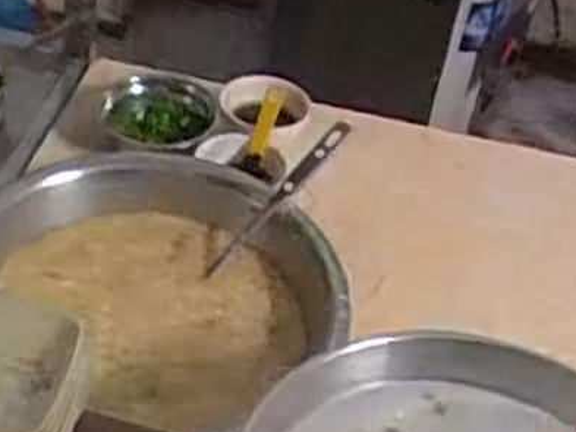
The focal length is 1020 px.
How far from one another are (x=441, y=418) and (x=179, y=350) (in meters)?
0.261

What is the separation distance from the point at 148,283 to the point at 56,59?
470mm

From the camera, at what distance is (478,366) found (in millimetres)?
825

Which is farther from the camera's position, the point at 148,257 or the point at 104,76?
the point at 104,76

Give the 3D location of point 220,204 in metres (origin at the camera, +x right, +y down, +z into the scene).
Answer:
(-0.071, -0.012, 1.078)

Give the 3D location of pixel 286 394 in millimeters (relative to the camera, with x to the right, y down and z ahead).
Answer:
(-1, 136, 787)

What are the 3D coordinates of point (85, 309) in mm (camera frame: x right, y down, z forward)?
(-189, 88, 951)

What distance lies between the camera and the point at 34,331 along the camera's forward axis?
2.295ft

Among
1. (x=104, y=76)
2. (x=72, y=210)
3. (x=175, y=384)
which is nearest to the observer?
(x=175, y=384)

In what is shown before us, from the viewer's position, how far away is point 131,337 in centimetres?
94.3

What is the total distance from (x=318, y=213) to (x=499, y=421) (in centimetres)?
54.4

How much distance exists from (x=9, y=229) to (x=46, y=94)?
353mm

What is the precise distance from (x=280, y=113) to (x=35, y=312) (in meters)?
0.562

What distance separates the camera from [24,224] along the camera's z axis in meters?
1.042

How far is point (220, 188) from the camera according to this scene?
3.506 ft

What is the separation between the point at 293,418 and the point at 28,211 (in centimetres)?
40.6

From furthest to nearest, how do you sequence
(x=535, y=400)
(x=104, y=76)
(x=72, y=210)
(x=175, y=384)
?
(x=104, y=76) > (x=72, y=210) > (x=175, y=384) > (x=535, y=400)

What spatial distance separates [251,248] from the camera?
99.5 centimetres

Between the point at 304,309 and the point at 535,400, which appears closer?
the point at 535,400

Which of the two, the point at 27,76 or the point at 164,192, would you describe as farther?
the point at 27,76

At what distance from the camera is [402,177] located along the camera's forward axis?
1287 mm

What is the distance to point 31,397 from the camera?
66.4 centimetres

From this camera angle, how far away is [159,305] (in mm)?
974
